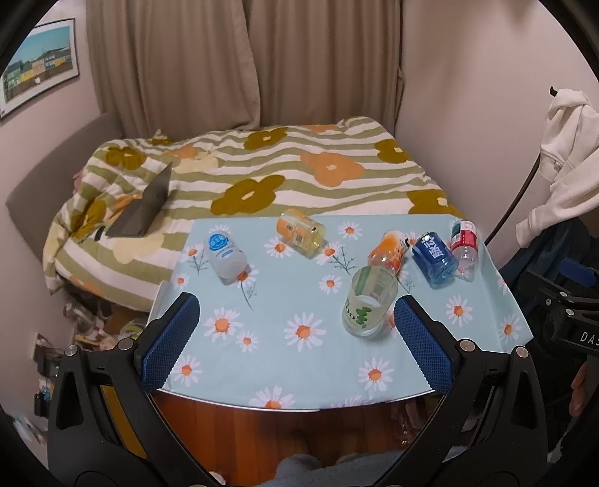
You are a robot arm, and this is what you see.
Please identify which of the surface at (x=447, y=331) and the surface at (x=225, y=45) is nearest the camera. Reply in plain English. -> The surface at (x=447, y=331), it seems.
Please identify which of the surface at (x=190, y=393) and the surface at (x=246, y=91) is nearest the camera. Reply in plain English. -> The surface at (x=190, y=393), it seems.
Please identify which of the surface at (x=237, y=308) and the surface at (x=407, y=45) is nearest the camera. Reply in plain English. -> The surface at (x=237, y=308), it seems.
